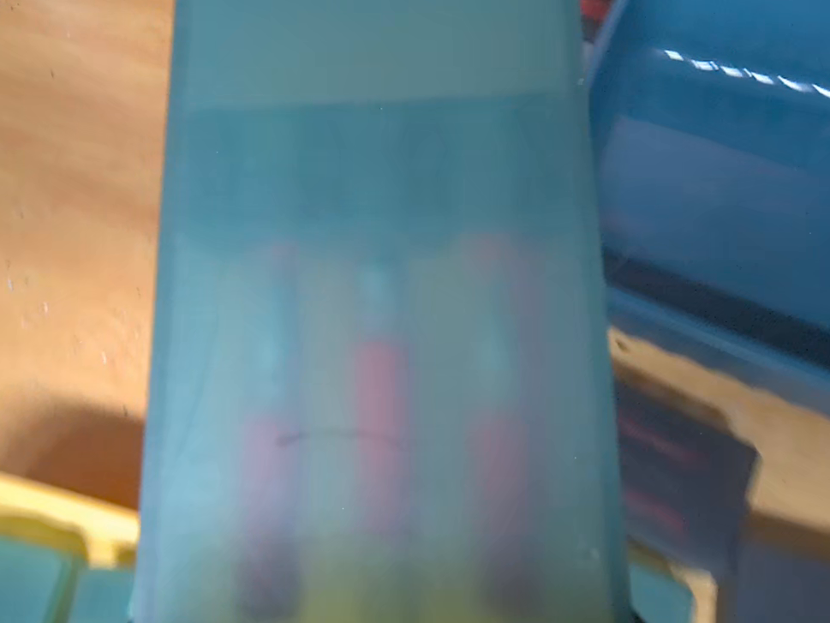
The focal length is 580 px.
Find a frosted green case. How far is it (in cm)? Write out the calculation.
Pixel: (378, 150)
Endpoints: (152, 362), (609, 362)
Size in the image = 609 - 152 = 457 px
Physical size ~ 6.7 cm
Distance from the camera = focal length * physical size / size in the image = 580 * 6.7 / 457 = 8.5 cm
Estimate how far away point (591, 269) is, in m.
0.087
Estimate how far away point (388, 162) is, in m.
0.091
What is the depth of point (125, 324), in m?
0.402
